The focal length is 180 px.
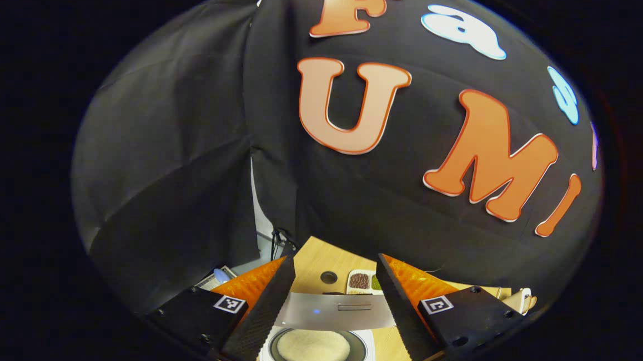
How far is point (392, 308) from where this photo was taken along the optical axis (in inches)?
3.10

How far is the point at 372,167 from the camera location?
1.643 feet

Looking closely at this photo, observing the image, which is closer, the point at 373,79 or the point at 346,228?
the point at 373,79

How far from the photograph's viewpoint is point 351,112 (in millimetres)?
471

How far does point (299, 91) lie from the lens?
1.815 ft

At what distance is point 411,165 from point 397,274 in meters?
0.398

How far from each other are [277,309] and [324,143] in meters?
0.539

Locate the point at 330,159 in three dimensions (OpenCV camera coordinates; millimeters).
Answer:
(28, -77, 582)

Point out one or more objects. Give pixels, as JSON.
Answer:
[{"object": "open rice cooker", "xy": [317, 349]}]

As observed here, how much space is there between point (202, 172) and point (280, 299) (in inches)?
23.24

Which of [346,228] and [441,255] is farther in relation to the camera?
[346,228]

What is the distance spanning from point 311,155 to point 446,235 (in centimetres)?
54.8

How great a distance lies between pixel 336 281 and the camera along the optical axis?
0.493 metres

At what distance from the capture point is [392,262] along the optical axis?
117 millimetres

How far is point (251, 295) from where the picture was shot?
7.5cm

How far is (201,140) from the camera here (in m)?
0.479

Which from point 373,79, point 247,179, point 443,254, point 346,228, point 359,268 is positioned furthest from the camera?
point 247,179

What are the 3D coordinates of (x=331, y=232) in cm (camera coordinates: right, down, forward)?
(4.0, 25.4, 73.1)
